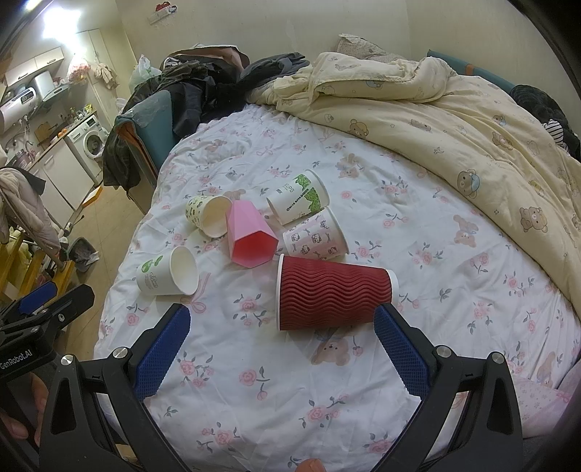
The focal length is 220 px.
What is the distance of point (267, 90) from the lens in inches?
27.68

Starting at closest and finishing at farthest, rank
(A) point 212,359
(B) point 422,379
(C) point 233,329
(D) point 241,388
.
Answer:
(B) point 422,379 → (D) point 241,388 → (A) point 212,359 → (C) point 233,329

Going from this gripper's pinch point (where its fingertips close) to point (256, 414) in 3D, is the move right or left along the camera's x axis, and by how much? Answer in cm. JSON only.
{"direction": "left", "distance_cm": 2.8}

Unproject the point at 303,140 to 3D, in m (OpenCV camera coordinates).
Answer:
(0.055, -0.255, 0.524)

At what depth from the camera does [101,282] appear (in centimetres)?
100.9

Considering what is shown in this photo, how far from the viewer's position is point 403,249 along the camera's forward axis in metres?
0.290

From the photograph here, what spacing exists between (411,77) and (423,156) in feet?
0.906

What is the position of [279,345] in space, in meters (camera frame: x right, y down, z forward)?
(-0.003, 0.121, 0.243)

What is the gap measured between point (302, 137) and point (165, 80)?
0.646 m

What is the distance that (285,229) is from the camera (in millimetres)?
353

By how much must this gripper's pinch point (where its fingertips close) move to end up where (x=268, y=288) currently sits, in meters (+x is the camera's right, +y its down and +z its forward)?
(-0.019, 0.026, 0.168)

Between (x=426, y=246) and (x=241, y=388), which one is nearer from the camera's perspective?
(x=241, y=388)

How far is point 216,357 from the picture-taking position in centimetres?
24.0

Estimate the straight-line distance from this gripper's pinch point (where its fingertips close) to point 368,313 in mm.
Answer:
122

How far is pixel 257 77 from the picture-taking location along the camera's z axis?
0.775 meters

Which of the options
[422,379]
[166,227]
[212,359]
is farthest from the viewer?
[166,227]

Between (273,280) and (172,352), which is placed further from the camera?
(273,280)

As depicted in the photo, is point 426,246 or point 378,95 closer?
point 426,246

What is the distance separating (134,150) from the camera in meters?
0.491

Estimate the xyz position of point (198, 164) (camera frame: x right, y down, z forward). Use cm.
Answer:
(-22.1, -20.6, 54.5)

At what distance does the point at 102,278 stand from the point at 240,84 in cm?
131.1

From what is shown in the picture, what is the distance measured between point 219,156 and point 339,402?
581 mm

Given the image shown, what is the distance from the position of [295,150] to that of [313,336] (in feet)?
1.368

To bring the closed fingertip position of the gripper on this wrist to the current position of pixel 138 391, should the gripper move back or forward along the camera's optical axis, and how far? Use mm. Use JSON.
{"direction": "back", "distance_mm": 75}

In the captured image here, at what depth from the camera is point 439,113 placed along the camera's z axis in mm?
409

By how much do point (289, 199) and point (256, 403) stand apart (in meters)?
0.273

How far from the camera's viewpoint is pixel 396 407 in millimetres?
159
